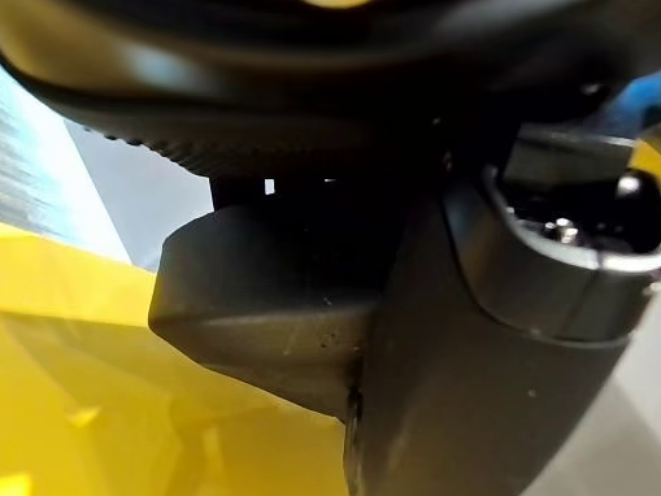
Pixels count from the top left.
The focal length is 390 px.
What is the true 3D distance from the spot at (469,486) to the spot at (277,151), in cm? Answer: 7.1 cm
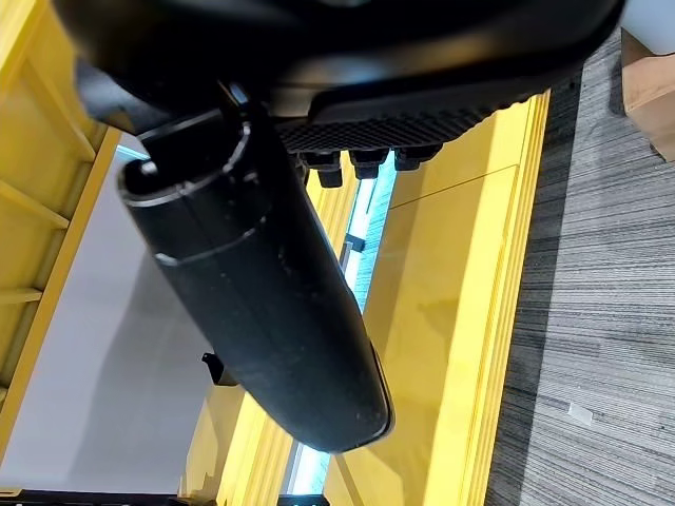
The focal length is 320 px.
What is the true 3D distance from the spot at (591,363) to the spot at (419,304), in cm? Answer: 30.8 cm
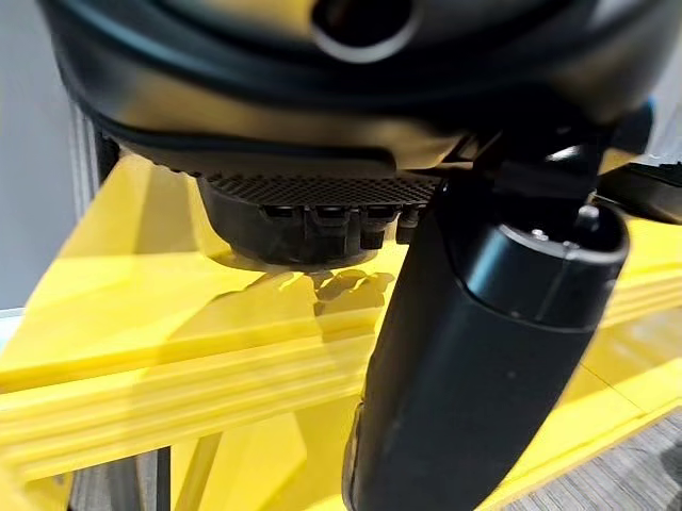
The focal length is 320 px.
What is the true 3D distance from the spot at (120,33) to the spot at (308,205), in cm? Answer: 5.9 cm
